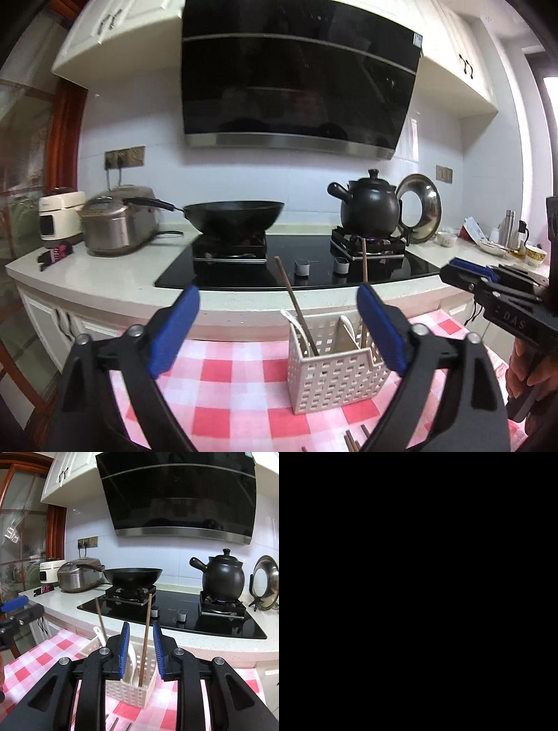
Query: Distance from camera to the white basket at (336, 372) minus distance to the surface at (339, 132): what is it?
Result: -563 mm.
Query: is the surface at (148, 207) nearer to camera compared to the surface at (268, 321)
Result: no
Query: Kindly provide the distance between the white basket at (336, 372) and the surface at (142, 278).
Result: They're about 476 mm apart.
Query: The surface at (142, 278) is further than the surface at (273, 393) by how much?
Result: 175 mm farther.
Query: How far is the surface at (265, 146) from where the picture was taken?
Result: Roughly 809 mm.
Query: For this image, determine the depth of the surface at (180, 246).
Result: Somewhere near 707 mm.
